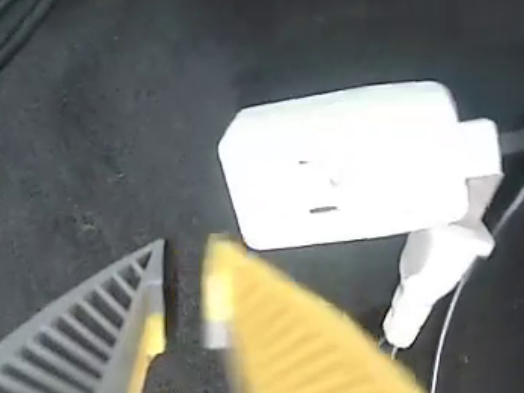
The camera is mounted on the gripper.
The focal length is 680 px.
How big is the white socket block along its longest side (inches)? Answer in a sentence. I'd put the white socket block at 2.2 in.
Would you mind estimating how wide the white socket block is (inches)? Answer in a sentence. That'd be about 1.2 in.
